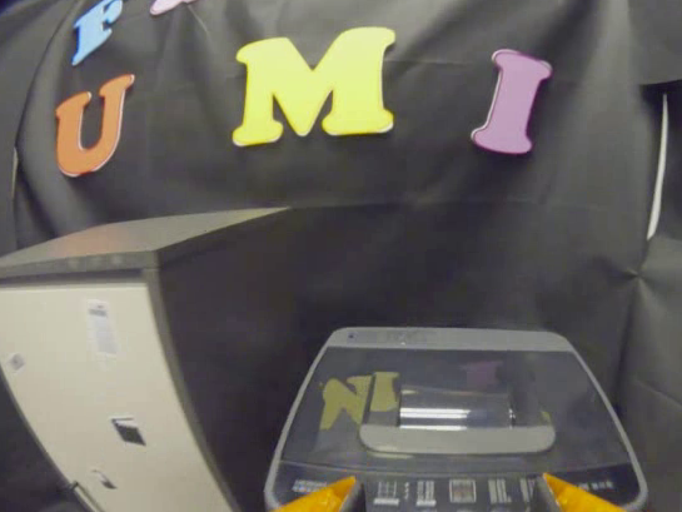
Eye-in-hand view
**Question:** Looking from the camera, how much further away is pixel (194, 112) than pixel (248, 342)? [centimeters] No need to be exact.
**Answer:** Pixel (194, 112) sits 35 centimetres further back.

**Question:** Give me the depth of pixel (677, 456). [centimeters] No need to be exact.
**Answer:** Estimated at 48 centimetres.

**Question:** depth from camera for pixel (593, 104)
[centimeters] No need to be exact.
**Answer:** Around 72 centimetres.

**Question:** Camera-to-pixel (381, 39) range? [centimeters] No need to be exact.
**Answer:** It's about 78 centimetres away.

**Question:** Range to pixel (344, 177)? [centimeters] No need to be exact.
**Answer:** The camera is 87 centimetres from pixel (344, 177).

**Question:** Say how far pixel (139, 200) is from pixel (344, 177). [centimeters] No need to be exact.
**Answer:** About 55 centimetres.

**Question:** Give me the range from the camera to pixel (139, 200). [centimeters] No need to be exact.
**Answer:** Close to 95 centimetres.

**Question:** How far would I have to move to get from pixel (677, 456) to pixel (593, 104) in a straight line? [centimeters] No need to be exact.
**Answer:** I get 90 centimetres.

